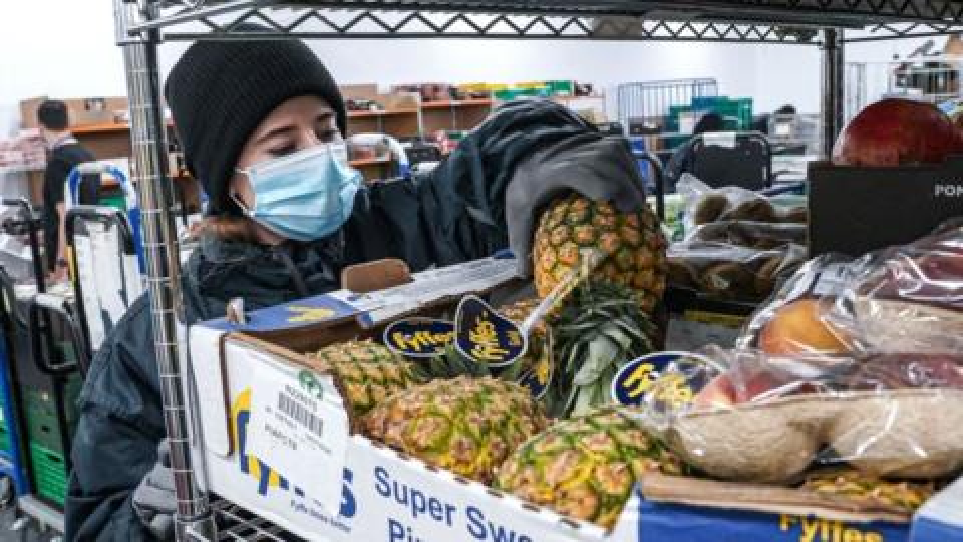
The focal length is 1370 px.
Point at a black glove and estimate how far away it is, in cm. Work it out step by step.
Location: (566, 175)
Edges: (506, 219), (630, 151)
Size in pixels = √((630 − 506)² + (219 − 151)²) = 141 px
True size ≈ 12.7 cm
Distance = focal length × true size ÷ size in pixels = 1370 × 12.7 ÷ 141 = 123.4 cm
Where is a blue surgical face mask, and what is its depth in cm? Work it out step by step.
Location: (303, 191)
Edges: (241, 207), (360, 177)
Size in pixels = √((360 − 241)² + (207 − 177)²) = 123 px
True size ≈ 14.2 cm
Distance = focal length × true size ÷ size in pixels = 1370 × 14.2 ÷ 123 = 158.2 cm
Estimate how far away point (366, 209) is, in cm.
174.6
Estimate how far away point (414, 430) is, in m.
0.974
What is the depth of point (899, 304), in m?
0.913
